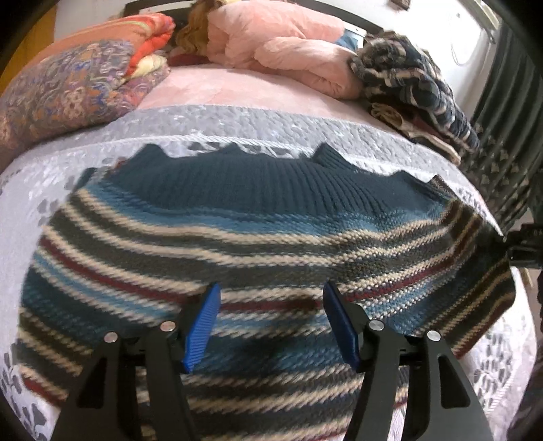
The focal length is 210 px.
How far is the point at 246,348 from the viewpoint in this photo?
0.110 metres

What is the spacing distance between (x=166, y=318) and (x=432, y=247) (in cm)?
24.4

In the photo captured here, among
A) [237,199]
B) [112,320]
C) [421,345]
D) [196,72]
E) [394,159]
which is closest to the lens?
[421,345]

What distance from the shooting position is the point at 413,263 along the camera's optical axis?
15.7cm

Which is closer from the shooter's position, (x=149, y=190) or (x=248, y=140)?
(x=149, y=190)

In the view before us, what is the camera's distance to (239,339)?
0.112 m

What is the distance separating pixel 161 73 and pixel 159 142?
17.92 inches

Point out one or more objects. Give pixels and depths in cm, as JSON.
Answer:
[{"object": "grey quilted bed cover", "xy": [210, 122], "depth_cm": 30.4}]

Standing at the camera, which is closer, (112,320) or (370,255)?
(112,320)

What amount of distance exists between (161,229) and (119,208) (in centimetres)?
4.2

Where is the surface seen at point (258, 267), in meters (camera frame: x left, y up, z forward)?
(0.008, -0.025, 0.141)

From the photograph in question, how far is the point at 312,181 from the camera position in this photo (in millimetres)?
194

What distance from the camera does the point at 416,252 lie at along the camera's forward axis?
0.539 ft

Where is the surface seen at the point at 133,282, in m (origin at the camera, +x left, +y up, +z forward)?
(0.093, -0.035, 0.115)

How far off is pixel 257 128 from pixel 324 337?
31.5 cm

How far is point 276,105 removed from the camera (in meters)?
0.409

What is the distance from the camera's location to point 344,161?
0.853 ft

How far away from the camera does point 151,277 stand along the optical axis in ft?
0.397
